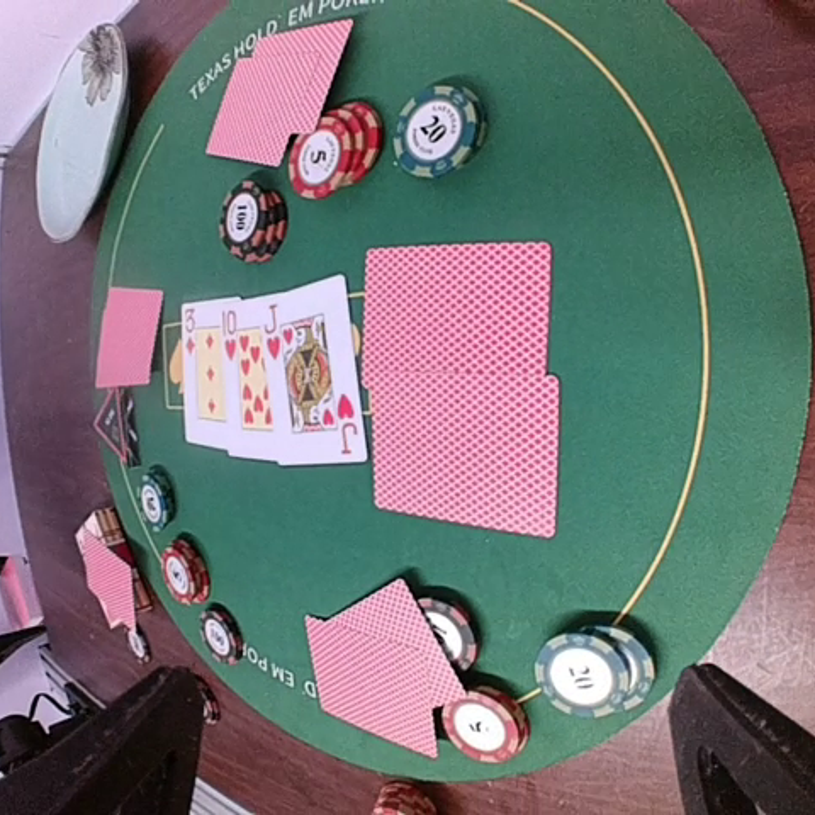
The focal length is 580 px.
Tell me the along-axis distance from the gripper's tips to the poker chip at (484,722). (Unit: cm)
9.2 centimetres.
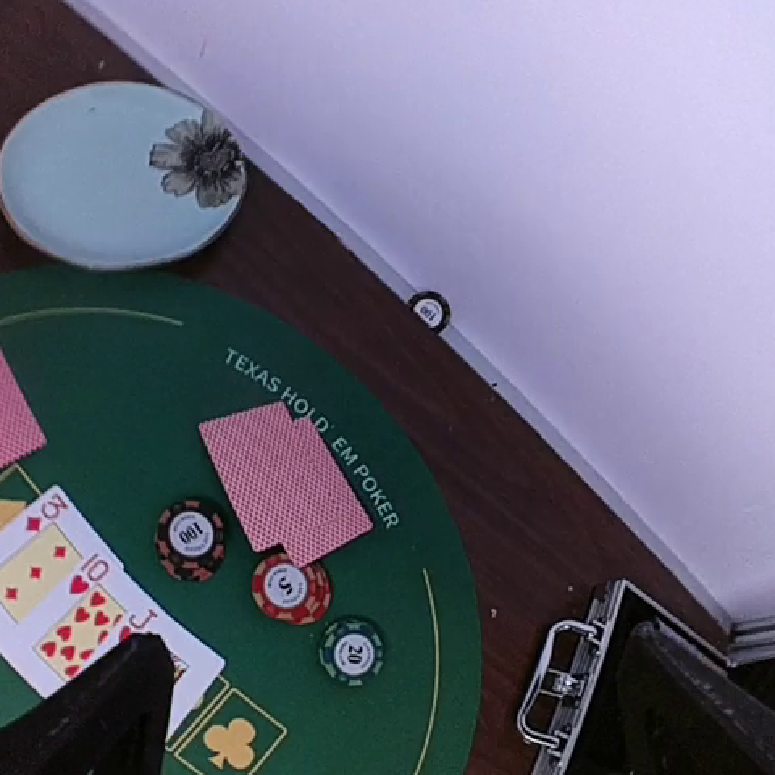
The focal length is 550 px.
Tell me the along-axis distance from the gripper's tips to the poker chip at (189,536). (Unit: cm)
17.0 centimetres.
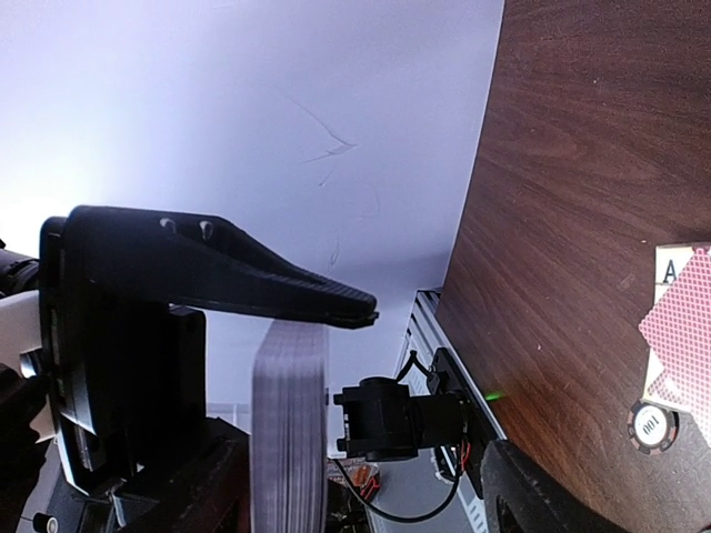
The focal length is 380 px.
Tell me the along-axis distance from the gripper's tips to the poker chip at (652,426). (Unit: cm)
5.5 centimetres.
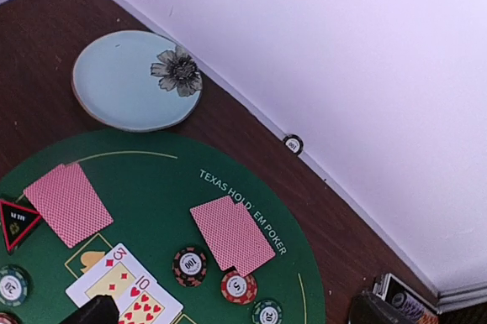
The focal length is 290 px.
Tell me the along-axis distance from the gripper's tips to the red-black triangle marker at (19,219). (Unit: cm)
14.2 centimetres.
